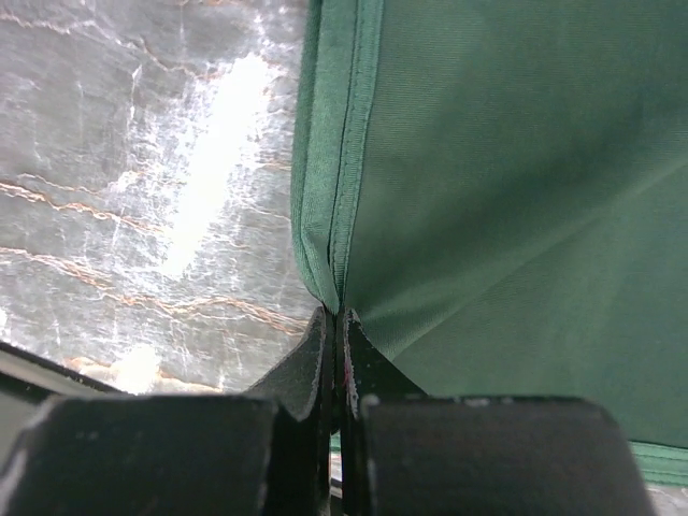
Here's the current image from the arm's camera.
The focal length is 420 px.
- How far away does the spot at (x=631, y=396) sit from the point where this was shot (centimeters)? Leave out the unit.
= 17.1
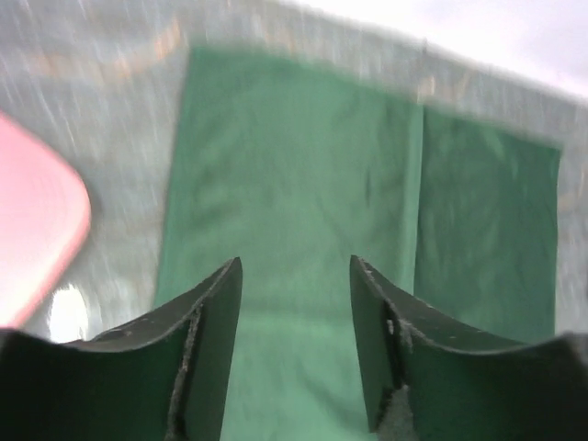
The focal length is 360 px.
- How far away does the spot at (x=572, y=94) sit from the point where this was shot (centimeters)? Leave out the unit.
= 51.1
